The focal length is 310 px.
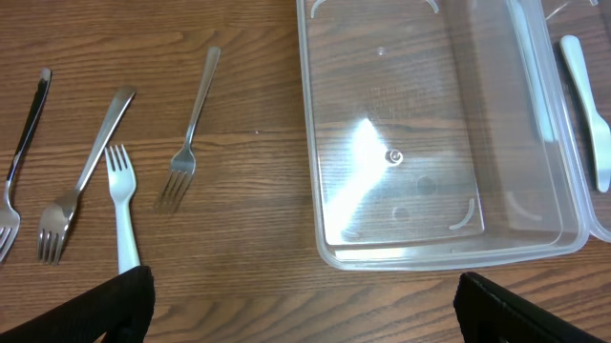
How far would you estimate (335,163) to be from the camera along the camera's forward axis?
1.021 feet

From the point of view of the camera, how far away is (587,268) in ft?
0.972

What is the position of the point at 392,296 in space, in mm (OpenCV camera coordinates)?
(80, 115, 285)

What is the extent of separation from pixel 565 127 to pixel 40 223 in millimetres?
446

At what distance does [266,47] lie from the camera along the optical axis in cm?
33.7

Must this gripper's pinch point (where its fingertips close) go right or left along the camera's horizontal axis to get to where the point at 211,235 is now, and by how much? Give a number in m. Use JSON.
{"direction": "left", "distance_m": 0.088}

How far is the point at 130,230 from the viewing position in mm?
288

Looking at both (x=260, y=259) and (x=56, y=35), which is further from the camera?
(x=56, y=35)

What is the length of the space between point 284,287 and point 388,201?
0.128m

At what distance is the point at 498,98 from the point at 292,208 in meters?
0.250

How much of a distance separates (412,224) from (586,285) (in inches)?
6.84

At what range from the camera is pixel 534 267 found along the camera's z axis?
29.5 centimetres

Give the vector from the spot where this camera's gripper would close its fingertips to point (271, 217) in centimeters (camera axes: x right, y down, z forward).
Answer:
(-3.2, 1.0, 20.2)

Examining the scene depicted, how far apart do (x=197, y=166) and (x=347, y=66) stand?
189 mm

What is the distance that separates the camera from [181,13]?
34.3 cm

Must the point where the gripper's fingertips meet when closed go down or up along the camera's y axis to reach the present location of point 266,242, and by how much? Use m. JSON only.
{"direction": "down", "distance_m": 0.032}

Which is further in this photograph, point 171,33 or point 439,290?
point 171,33

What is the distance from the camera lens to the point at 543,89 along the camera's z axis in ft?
0.758

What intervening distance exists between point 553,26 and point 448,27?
0.124m

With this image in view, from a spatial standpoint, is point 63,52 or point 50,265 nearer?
point 50,265

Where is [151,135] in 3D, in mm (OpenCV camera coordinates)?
(-156, -37, 312)

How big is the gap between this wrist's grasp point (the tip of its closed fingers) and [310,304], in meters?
0.206

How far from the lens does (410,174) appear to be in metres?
0.311

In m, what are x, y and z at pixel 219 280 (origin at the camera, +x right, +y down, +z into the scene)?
(-0.080, 0.099, 0.284)

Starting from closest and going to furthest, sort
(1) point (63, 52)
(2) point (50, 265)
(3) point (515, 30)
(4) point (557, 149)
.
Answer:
(4) point (557, 149) < (3) point (515, 30) < (2) point (50, 265) < (1) point (63, 52)

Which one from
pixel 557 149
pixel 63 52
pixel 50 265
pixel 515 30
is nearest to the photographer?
pixel 557 149

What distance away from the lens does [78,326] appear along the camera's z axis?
0.065 meters
